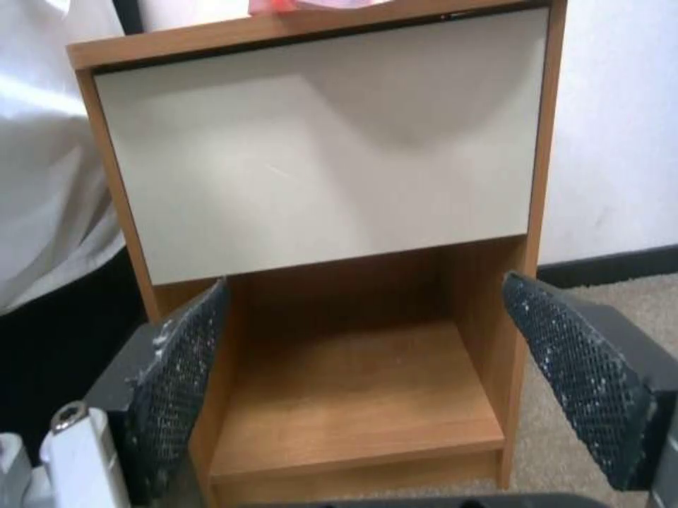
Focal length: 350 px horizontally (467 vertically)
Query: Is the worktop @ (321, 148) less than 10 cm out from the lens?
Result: no
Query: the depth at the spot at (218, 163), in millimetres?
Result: ~304 mm
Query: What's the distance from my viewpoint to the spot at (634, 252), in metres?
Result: ~0.704 m
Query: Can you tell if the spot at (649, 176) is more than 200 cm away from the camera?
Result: no
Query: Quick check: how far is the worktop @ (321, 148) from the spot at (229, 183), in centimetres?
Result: ~8.7 cm
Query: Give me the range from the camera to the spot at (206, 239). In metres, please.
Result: ~0.327 m
